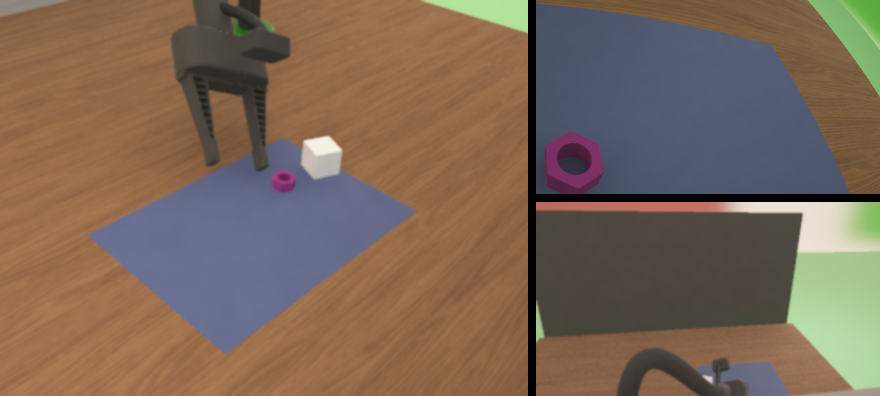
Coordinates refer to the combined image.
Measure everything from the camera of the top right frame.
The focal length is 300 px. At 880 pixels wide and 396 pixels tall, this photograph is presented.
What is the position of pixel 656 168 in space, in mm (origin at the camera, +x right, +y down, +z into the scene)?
(-27, 38, 158)

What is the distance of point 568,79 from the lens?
165 millimetres

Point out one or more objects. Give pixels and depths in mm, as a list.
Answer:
- nut (580, 152): 133 mm

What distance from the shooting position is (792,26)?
16.10 inches

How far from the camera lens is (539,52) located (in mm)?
167

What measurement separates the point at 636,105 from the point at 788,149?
12.2 centimetres

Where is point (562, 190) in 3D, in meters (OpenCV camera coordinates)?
(-0.065, 0.041, 0.119)

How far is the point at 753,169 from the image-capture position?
19.5 centimetres

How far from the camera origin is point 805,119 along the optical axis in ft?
0.881

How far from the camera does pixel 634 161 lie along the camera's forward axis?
15.4cm

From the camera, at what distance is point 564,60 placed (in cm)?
17.3

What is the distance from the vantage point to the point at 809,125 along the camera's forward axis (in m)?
0.266
